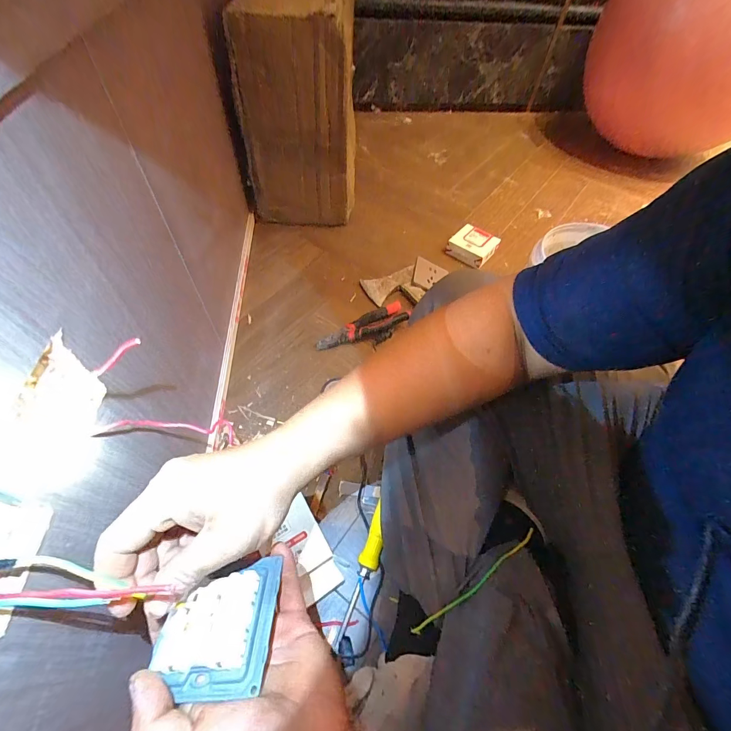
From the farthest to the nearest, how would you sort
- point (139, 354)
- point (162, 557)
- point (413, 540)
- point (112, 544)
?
point (413, 540) → point (139, 354) → point (162, 557) → point (112, 544)

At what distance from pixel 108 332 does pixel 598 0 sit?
0.919 metres

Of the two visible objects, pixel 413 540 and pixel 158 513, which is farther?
pixel 413 540

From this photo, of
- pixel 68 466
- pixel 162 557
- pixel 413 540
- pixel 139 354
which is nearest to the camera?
pixel 162 557

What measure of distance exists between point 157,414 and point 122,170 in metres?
0.246

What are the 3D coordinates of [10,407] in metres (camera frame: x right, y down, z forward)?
(-0.243, 0.029, 0.244)

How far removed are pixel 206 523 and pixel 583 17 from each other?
95.0cm

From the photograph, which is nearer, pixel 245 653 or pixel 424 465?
pixel 245 653

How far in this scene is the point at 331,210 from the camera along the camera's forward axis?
86.6cm

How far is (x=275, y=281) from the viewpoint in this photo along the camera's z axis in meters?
0.725

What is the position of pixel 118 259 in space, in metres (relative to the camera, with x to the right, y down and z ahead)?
(-0.230, -0.099, 0.331)

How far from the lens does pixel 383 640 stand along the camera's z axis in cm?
41.4

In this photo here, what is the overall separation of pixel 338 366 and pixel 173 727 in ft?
1.620

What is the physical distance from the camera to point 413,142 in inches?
38.41

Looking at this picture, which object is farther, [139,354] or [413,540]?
[413,540]

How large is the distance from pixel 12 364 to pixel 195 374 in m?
0.251

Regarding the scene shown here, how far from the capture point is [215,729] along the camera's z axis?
18.6 centimetres

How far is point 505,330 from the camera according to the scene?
11.74 inches

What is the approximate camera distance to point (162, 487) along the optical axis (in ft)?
0.742

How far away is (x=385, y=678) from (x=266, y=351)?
487mm

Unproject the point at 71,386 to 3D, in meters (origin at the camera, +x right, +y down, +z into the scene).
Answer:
(-0.234, 0.017, 0.282)

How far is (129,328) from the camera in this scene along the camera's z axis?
34.5cm

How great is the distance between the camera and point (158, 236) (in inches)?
16.11
